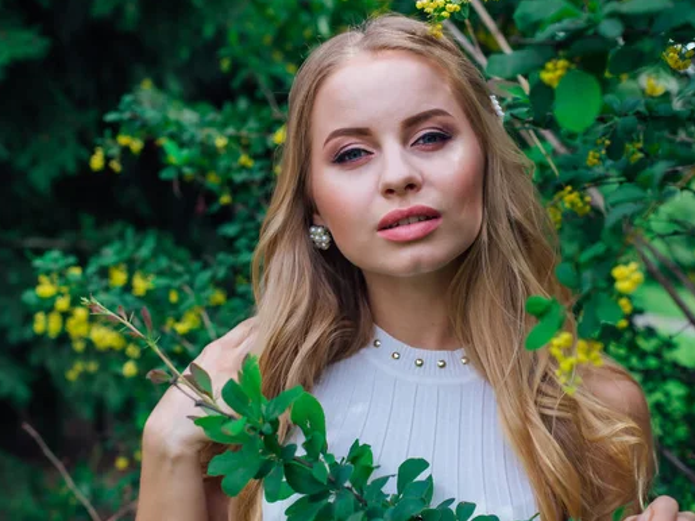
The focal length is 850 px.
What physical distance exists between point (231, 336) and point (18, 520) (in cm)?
329

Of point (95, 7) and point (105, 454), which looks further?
point (105, 454)

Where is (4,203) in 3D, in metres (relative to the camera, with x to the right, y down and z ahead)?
(-1.91, -0.32, 4.75)

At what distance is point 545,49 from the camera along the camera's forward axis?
87 cm

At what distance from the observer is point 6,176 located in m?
4.76

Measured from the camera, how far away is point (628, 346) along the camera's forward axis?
2483 millimetres

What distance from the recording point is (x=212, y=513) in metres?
1.76

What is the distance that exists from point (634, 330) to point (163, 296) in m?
1.35

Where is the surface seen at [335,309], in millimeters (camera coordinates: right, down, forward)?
(-25, 103, 1782)

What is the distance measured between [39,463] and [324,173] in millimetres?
4473

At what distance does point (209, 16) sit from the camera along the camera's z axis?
4.29 m

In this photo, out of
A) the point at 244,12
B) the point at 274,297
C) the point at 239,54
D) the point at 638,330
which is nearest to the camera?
the point at 274,297

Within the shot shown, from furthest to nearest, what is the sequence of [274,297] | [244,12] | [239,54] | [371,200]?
[244,12], [239,54], [274,297], [371,200]

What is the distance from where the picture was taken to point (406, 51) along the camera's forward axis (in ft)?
5.23

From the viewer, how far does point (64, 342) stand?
483 centimetres

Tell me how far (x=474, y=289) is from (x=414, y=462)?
0.58 meters

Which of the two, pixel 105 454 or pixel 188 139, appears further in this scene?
pixel 105 454

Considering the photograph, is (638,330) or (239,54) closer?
(638,330)

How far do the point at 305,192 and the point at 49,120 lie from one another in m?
3.17

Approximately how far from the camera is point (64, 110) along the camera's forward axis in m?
4.54

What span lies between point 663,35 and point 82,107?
4269 mm

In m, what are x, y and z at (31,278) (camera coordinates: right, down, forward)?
(-1.72, 0.10, 4.65)

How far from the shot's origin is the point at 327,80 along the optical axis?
5.34 feet
